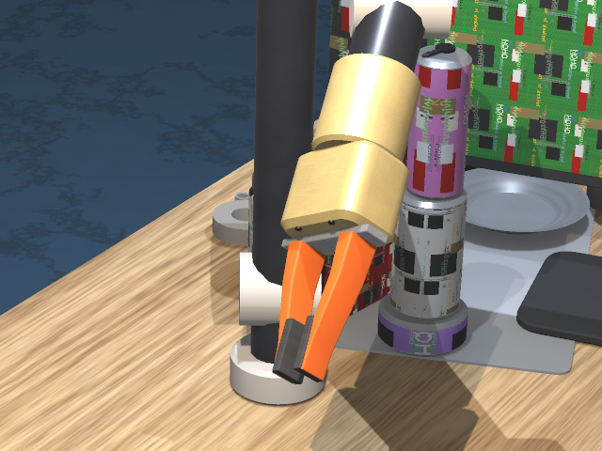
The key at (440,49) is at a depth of 1.77 m.
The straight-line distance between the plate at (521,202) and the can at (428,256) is 0.37 m.
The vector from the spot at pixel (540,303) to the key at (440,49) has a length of 0.31 m.
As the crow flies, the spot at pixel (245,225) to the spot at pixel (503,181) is 0.31 m.
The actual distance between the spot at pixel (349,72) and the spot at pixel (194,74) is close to 2.77 m.
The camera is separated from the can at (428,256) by 1.82 m.
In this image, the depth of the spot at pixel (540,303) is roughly 1.94 m.
